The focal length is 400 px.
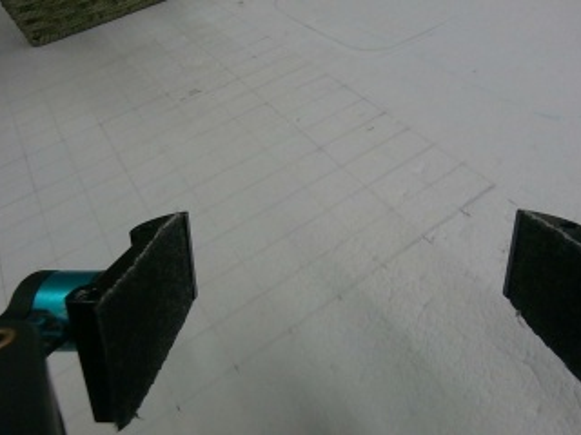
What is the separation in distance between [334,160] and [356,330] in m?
0.10

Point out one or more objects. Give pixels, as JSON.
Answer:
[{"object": "basket", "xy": [69, 17]}]

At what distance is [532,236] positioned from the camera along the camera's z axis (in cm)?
8.6

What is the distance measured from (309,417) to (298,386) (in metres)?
0.01

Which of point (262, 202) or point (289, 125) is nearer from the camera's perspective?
point (262, 202)

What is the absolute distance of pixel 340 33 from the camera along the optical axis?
0.30 m

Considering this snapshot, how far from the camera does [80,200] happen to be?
21.8cm

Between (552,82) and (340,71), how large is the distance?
13.0 cm

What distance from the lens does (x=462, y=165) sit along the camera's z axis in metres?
0.20

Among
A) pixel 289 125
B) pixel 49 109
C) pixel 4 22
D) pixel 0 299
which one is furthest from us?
pixel 4 22

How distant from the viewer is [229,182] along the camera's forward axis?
21.1cm

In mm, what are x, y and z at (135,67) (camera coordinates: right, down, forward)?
(-119, -115, 308)

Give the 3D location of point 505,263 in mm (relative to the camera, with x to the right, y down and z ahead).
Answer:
(88, 19, 156)

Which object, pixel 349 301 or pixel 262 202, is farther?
pixel 262 202

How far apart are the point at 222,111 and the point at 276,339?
0.16 meters

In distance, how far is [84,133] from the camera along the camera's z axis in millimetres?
260

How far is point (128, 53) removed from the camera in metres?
0.33

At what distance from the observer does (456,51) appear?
0.26 m
